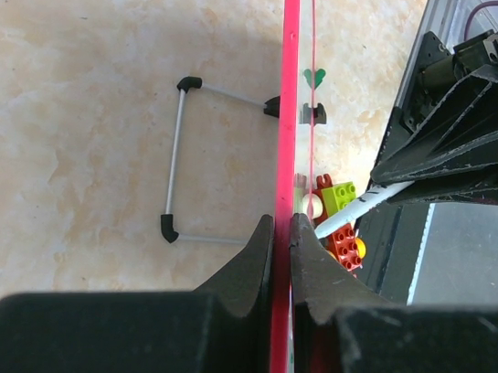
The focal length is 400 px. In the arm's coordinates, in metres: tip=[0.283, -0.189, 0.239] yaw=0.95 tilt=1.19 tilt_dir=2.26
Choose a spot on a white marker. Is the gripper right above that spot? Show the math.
White marker: at (378, 195)
Spot straight below the gripper: (136, 249)
Gap right in the picture: about 0.086 m
Gap up in the picture: about 0.026 m
Picture right, in the arm's axes = (cos(yaw), sin(yaw)) = (cos(0.95), sin(0.95)) = (0.582, 0.813)
Picture up, in the arm's axes = (-sin(yaw), cos(yaw)) = (-0.813, 0.582)
Move = gap right * picture right + gap up * picture up = 0.086 * (0.582, 0.813) + 0.026 * (-0.813, 0.582) = (0.029, 0.085) m
Goal = tip + move = (0.283, -0.189) + (0.029, 0.085) = (0.312, -0.104) m
Distance to move = sqrt(0.029^2 + 0.085^2) = 0.090 m
Lined up (within 0.02 m)? 0.090 >= 0.02, so no
